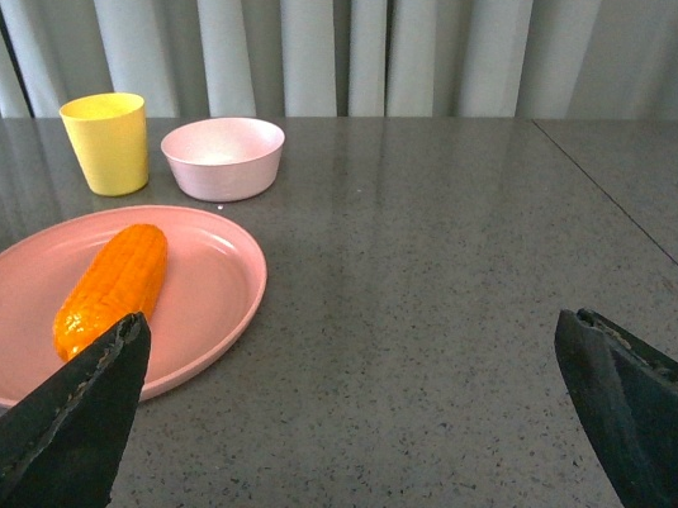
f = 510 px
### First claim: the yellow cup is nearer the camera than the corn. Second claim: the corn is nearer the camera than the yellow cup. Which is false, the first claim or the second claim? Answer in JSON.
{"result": "the first claim"}

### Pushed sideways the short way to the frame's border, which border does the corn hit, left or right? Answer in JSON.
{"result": "left"}

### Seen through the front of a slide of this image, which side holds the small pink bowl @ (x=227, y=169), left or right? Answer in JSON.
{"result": "left"}

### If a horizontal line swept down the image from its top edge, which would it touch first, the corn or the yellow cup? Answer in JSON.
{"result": "the yellow cup"}

